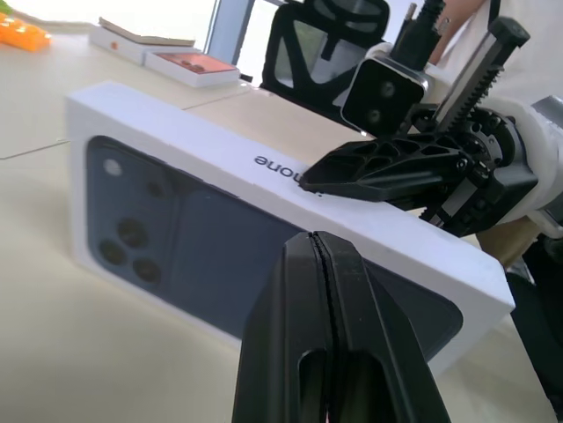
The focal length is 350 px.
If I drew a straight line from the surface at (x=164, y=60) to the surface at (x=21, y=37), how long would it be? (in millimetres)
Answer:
164 millimetres
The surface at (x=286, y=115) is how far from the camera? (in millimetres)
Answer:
562 millimetres
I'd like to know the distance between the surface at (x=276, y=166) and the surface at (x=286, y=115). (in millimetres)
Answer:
451 millimetres
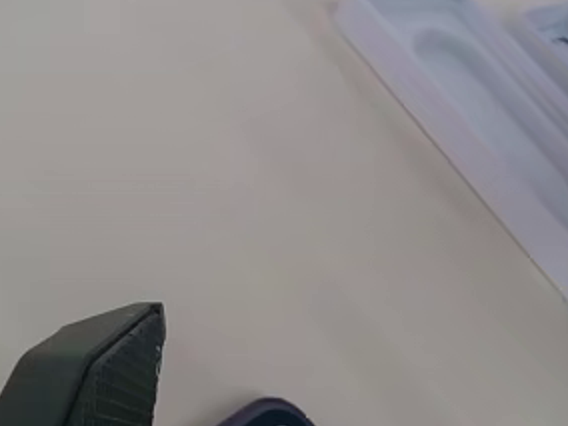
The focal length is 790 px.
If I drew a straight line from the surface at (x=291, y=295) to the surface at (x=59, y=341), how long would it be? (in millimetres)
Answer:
166 millimetres
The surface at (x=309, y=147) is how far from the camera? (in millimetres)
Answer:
302 millimetres
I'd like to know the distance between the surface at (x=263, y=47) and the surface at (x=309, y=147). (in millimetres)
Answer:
55 millimetres
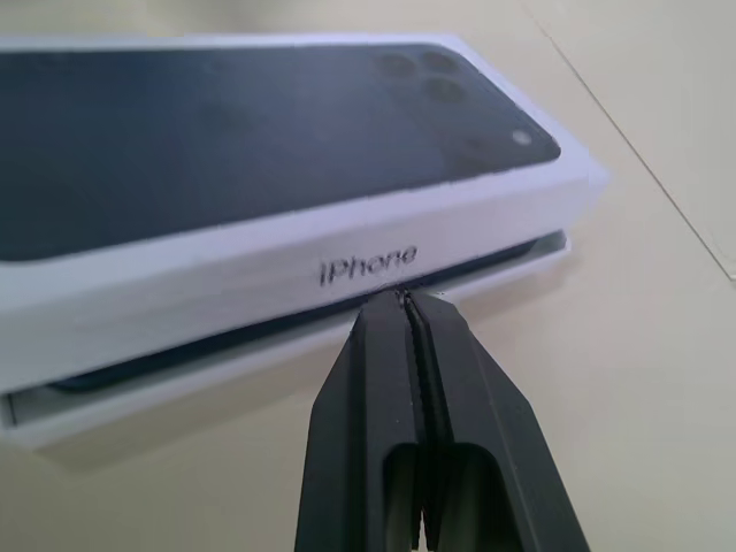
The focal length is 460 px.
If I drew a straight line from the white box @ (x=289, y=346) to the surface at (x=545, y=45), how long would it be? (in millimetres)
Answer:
230 millimetres
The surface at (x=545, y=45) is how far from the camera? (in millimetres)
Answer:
248 millimetres
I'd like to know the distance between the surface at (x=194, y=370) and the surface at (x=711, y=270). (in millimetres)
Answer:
216 millimetres
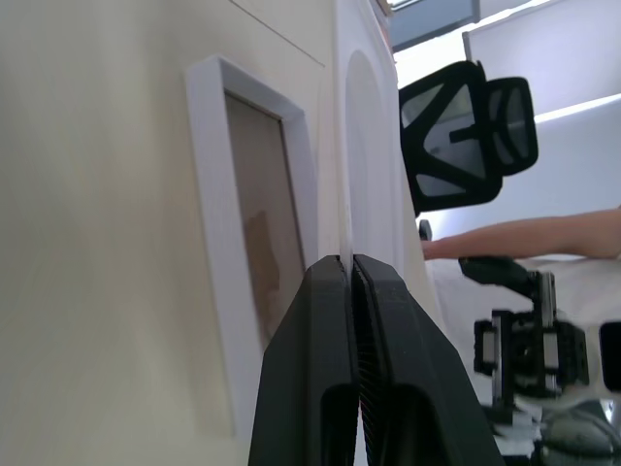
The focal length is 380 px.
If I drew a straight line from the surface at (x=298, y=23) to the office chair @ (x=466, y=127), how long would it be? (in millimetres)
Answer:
1097 millimetres
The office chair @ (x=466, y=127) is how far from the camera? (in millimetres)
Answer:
1255 millimetres
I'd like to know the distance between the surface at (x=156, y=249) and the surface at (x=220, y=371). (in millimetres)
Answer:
59 millimetres
